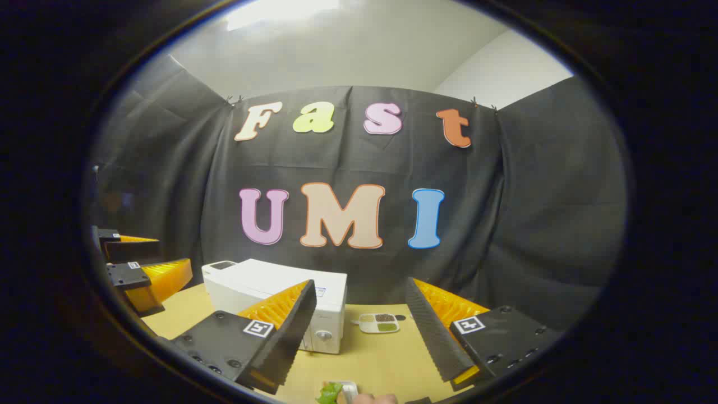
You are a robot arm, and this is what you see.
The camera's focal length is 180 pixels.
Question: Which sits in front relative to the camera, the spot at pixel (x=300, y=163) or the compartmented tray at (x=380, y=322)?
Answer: the compartmented tray at (x=380, y=322)

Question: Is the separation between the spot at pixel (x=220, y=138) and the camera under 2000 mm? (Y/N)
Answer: Y

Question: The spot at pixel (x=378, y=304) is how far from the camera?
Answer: 756 mm

